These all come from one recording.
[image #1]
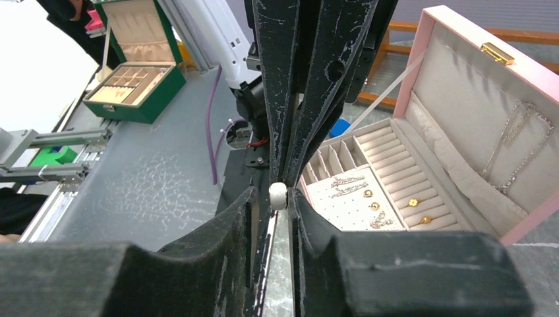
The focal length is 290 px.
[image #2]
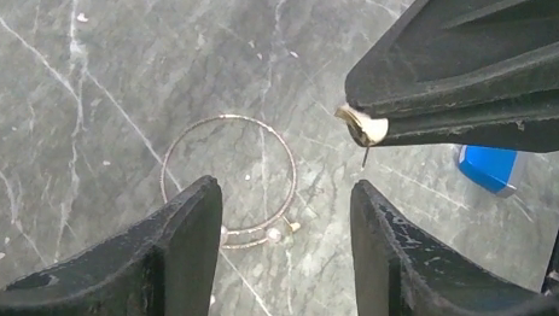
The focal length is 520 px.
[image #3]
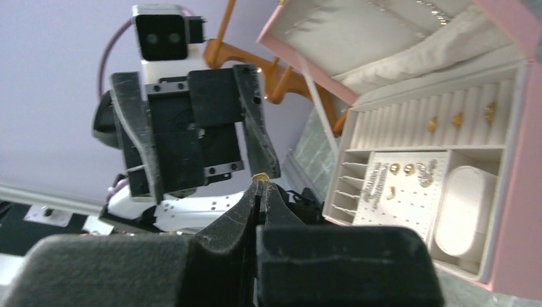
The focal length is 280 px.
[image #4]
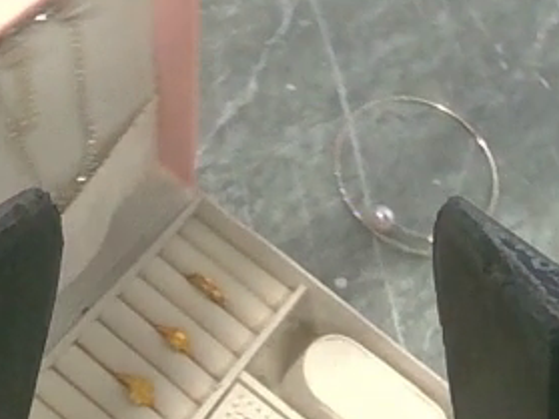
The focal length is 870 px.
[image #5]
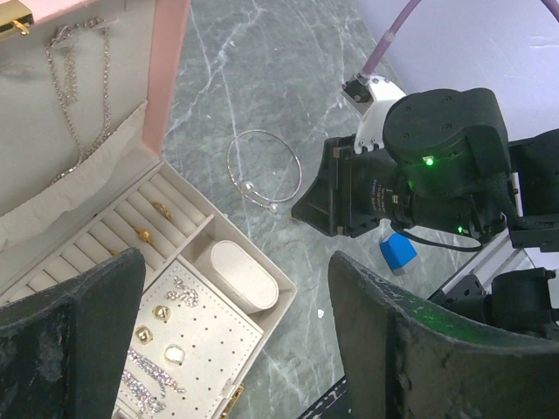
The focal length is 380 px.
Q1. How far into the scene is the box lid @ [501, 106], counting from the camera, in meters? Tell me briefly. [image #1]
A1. Roughly 0.28 m from the viewpoint.

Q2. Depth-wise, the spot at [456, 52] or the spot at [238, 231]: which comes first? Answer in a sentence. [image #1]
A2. The closer one is the spot at [238, 231].

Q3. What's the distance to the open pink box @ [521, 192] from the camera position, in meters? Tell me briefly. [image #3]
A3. Approximately 0.20 m.

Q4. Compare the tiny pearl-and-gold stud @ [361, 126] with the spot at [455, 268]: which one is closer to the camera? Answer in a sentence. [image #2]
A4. Pretty sure it's the spot at [455, 268].

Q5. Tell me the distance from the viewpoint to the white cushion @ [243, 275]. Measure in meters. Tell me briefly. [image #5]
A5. 0.32 m from the camera.

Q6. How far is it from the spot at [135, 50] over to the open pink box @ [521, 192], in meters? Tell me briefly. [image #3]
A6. Around 0.69 m.

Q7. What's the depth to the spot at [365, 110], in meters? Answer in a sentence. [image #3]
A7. Its depth is about 0.40 m.

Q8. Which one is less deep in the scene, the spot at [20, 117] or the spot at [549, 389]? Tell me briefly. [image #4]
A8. The spot at [549, 389], I think.

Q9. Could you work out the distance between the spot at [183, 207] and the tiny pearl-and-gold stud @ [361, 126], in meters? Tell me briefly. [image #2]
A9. About 0.05 m, straight-line.

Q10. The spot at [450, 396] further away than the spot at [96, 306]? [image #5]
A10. No

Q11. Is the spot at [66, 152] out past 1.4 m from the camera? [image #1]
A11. No

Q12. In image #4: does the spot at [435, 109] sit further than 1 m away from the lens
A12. No

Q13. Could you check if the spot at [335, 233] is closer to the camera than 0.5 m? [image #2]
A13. Yes

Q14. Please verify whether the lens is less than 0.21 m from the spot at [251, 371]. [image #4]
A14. No

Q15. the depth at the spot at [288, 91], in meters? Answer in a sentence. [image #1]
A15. It's roughly 0.13 m from the lens.

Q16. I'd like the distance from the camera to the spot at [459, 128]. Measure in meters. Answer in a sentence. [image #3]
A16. The camera is 0.26 m from the spot at [459, 128].

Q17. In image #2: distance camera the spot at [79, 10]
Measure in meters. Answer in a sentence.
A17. I'd estimate 0.46 m.

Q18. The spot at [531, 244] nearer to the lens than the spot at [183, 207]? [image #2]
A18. No

